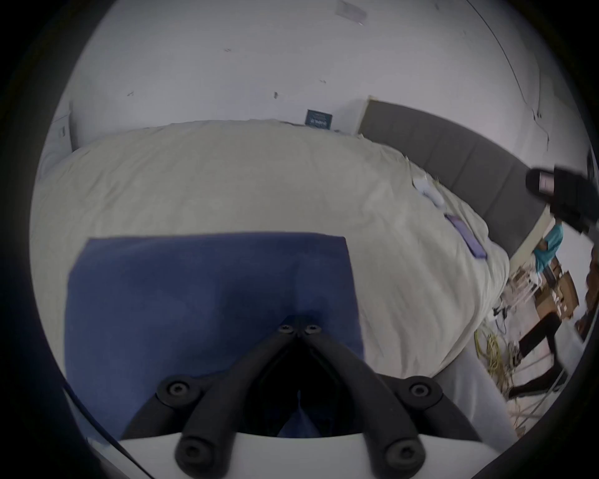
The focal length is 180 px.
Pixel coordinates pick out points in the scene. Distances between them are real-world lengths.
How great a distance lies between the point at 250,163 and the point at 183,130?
482 mm

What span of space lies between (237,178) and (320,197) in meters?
0.145

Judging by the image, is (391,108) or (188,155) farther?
(391,108)

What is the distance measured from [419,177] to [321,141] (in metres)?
0.354

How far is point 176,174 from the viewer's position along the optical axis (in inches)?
10.03

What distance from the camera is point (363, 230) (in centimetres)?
25.2

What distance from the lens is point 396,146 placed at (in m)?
0.708

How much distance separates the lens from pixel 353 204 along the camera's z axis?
298 mm

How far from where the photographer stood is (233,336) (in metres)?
0.116

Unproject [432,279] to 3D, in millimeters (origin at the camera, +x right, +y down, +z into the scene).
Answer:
(196, 58, 209)

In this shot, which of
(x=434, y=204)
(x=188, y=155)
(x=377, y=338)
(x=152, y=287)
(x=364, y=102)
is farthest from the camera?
(x=364, y=102)

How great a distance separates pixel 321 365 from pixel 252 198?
9.03 inches

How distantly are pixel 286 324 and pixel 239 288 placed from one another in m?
0.061

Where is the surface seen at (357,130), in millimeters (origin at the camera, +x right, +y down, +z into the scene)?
(396, -759, 1032)

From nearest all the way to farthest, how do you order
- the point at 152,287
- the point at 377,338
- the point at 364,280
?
the point at 152,287 < the point at 377,338 < the point at 364,280

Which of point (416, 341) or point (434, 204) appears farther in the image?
point (434, 204)

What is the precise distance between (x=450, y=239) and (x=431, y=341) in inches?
10.82

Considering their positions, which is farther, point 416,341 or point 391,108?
point 391,108

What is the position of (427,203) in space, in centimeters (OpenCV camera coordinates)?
(35.7, -10.4, 40.5)

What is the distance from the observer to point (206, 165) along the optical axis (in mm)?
293

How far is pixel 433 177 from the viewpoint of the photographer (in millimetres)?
537

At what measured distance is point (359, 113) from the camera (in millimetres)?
989

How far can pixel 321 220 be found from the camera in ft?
0.810
